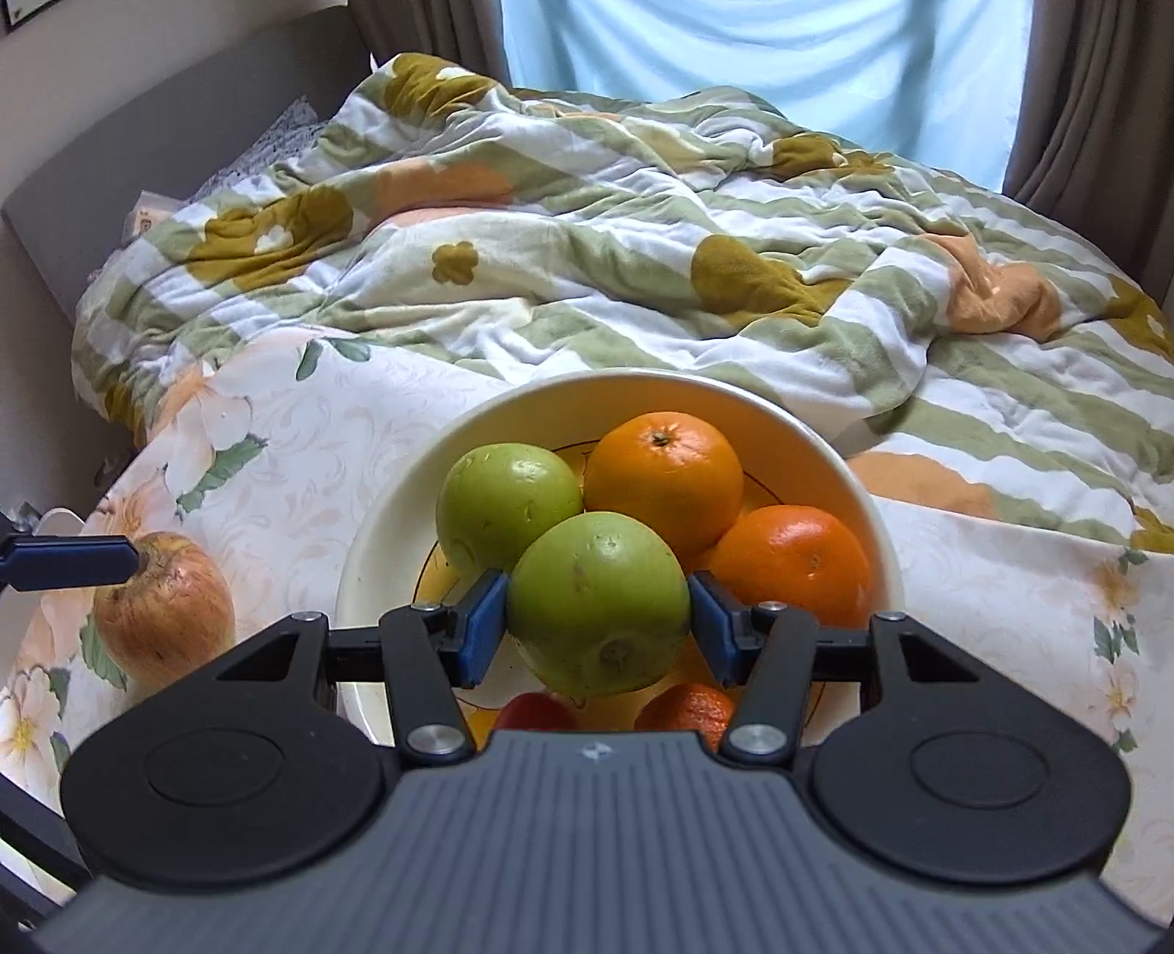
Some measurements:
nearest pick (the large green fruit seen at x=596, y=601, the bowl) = the large green fruit
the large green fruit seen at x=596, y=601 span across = 44 millimetres
